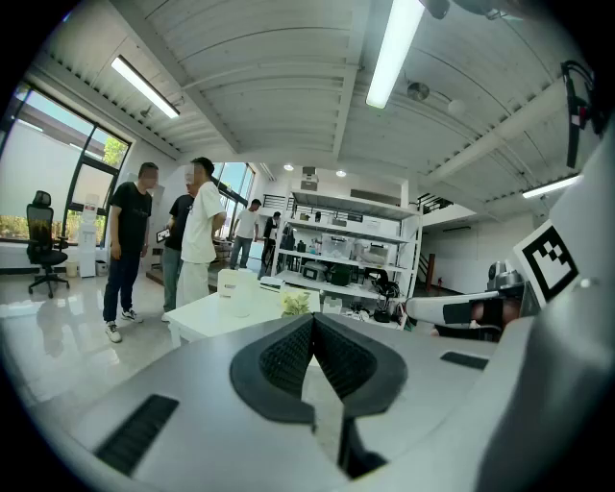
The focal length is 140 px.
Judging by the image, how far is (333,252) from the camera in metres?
1.793

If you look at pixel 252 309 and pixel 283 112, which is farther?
pixel 283 112

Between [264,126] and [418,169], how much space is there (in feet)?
9.139

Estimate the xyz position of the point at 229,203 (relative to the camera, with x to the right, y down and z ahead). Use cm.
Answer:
(-317.2, -161.1, 520.0)

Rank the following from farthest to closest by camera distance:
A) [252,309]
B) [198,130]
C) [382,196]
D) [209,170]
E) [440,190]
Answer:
[382,196], [440,190], [198,130], [209,170], [252,309]

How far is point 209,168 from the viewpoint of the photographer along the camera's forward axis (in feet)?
3.427

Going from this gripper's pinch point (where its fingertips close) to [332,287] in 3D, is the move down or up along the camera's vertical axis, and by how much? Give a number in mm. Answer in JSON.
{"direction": "down", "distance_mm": 501}

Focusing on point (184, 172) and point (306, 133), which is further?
point (184, 172)

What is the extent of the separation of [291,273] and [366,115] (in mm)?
2439

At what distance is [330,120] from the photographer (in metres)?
1.619

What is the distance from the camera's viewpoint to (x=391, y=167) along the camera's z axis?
2269 millimetres

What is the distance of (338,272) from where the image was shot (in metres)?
1.928

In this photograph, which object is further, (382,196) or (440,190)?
(382,196)

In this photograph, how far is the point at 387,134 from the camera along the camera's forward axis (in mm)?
1625

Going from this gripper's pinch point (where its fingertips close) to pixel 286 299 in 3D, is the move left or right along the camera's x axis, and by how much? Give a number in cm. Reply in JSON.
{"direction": "left", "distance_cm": 12.3}

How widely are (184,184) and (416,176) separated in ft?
17.444

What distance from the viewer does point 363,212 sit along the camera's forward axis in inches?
91.60

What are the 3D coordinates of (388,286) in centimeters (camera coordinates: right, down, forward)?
(112.3, 61.1, 186.5)

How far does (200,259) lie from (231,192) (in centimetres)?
520.9

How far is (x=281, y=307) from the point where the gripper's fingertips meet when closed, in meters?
0.692

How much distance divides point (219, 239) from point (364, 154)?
386.1cm

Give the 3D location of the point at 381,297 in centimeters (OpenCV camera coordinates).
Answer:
(93.9, 69.5, 170.4)

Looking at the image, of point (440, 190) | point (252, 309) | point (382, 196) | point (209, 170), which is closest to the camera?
point (252, 309)

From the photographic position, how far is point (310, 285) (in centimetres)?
178.8

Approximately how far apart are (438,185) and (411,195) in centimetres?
86.3

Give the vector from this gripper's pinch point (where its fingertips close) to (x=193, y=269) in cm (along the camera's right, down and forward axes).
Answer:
(-93.2, 15.2, 86.0)

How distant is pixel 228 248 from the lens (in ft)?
11.967
